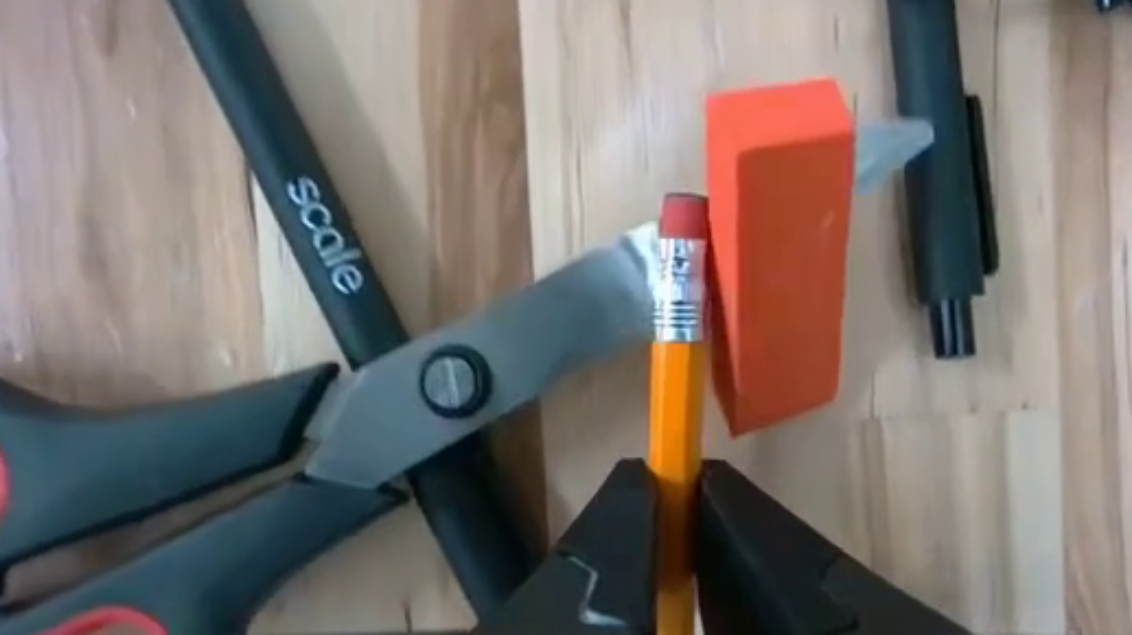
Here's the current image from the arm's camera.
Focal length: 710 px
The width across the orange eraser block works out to 1.8 centimetres.
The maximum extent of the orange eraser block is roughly 4.6 centimetres.
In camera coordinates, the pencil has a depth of 9.5 centimetres.
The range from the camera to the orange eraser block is 8.7 centimetres.
